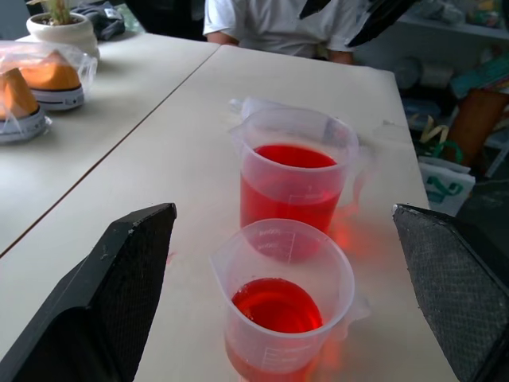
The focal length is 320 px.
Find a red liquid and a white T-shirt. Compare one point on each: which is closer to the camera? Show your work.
Red liquid: at (257, 206), depth ≈ 24.3 cm
White T-shirt: at (267, 25), depth ≈ 92.8 cm
Comparison: 24.3 < 92.8
Closer to the camera: red liquid
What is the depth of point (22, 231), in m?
0.269
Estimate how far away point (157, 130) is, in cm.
41.1
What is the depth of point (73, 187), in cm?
32.0
